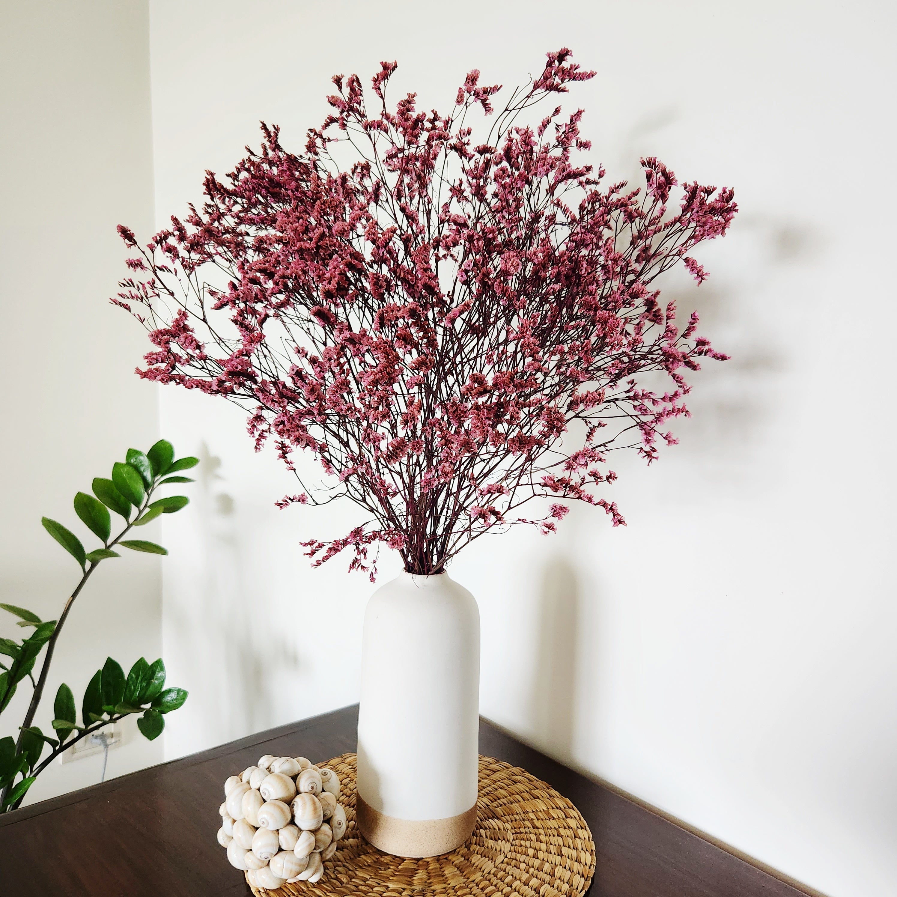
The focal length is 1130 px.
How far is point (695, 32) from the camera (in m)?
1.071
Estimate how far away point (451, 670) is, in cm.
102.9
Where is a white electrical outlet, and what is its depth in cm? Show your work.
Pixel: (93, 743)
Opposite edges: (59, 761), (120, 730)
Apparent span = √((120 − 59)² + (761 − 730)²) = 68 px
Physical span ≈ 11.4 cm
Distance from the camera = focal length × physical span ÷ apparent span = 1130 × 11.4 ÷ 68 = 189.4 cm
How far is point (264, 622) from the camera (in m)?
1.712
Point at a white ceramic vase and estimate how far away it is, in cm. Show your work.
Pixel: (418, 716)
Opposite edges: (415, 856), (423, 576)
Apparent span = √((423 − 415)² + (856 − 576)²) = 280 px
Physical span ≈ 25.7 cm
Distance from the camera = focal length × physical span ÷ apparent span = 1130 × 25.7 ÷ 280 = 103.7 cm
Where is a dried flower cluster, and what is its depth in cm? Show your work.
Pixel: (431, 309)
Opposite edges: (113, 300), (696, 323)
Apparent span = √((696 − 113)² + (323 − 300)²) = 583 px
Physical span ≈ 50.9 cm
Distance from the camera = focal length × physical span ÷ apparent span = 1130 × 50.9 ÷ 583 = 98.7 cm
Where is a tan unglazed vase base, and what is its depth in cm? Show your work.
Pixel: (413, 832)
Opposite edges: (358, 827), (470, 835)
Apparent span = √((470 − 358)² + (835 − 827)²) = 112 px
Physical span ≈ 10.4 cm
Distance from the camera = focal length × physical span ÷ apparent span = 1130 × 10.4 ÷ 112 = 104.9 cm
